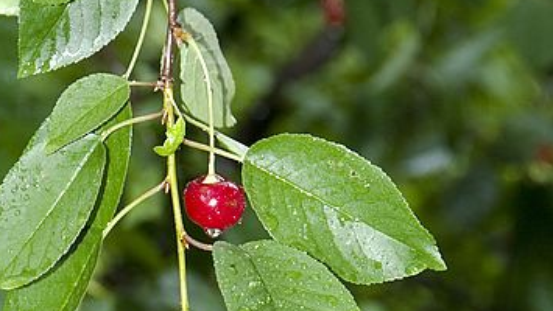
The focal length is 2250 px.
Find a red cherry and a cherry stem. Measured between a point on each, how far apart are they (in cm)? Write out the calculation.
Red cherry: at (214, 204), depth: about 60.6 cm
Cherry stem: at (209, 112), depth: about 58.8 cm
Offset across the image: about 2.3 cm
Depth offset = 60.6 - 58.8 = 1.8 cm
Distance = sqrt(offset across the image^2 + depth offset^2) = sqrt(2.3^2 + 1.8^2) = 2.9 cm
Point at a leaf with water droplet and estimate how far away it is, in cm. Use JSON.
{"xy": [53, 296], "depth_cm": 57.4}
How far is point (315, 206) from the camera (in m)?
0.578
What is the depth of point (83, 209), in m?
0.572
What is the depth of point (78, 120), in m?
0.566
